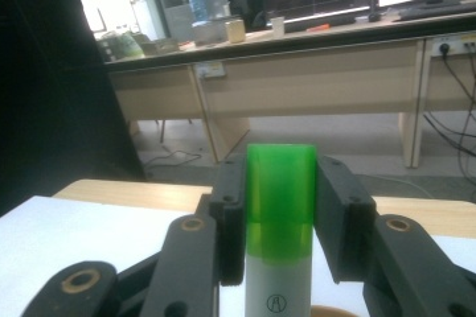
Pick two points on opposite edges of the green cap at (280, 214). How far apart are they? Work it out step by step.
Physical size ≈ 3.8 cm
Edges: (280, 145), (280, 262)
Size in the image = 262 − 145 = 117 px
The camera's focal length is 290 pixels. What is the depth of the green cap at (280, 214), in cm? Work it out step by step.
Distance from the camera = focal length × physical size ÷ size in the image = 290 × 3.8 ÷ 117 = 9.4 cm
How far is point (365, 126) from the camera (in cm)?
206.5
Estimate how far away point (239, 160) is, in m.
0.098
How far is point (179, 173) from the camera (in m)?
1.893
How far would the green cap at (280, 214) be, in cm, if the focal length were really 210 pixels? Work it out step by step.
Distance from the camera = focal length × physical size ÷ size in the image = 210 × 3.8 ÷ 117 = 6.8 cm
